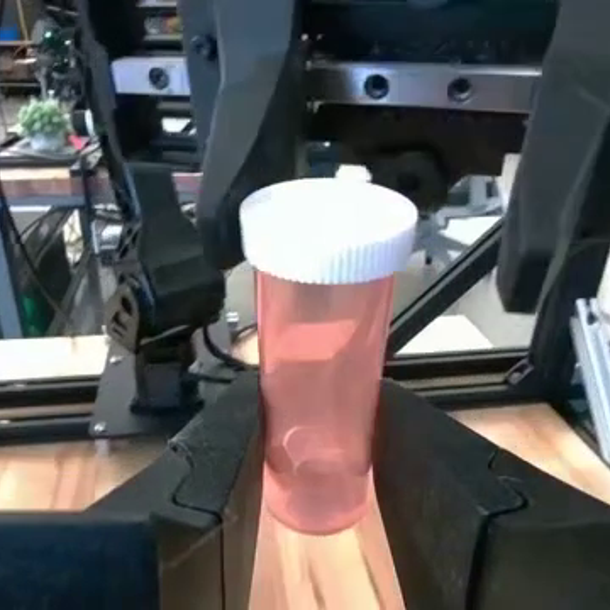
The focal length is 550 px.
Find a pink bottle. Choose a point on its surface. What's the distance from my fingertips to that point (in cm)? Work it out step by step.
Where the fingertips would meet: at (325, 405), depth ≈ 11.0 cm
Pink bottle: at (326, 226), depth ≈ 8.1 cm
Ahead = object depth − fingertip depth = 8.1 − 11.0 = -2.9 cm
Right of the fingertips ≈ -0.3 cm
Down from the fingertips ≈ -3.1 cm
Straight-line distance = √(ahead² + right² + down²) = √((-2.9)² + (-0.3)² + (-3.1)²) = 4.3 cm
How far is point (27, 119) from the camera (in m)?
1.508
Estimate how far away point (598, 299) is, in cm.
47.2
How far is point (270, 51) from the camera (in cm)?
11.8
